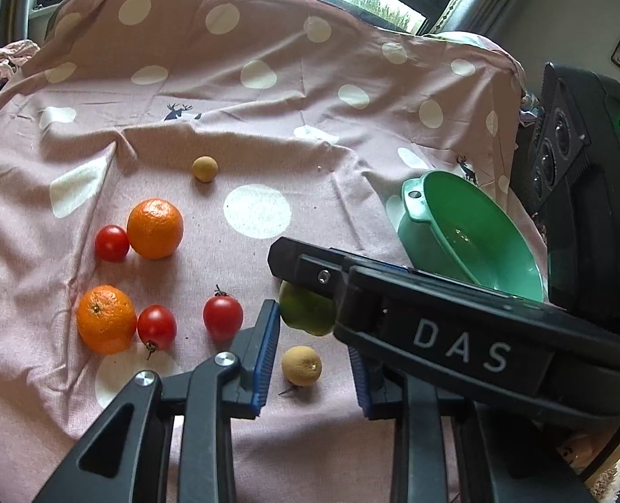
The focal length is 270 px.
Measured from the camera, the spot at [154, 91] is 31 cm away.
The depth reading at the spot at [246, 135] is 27 cm.
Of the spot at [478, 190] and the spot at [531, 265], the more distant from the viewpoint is the spot at [478, 190].
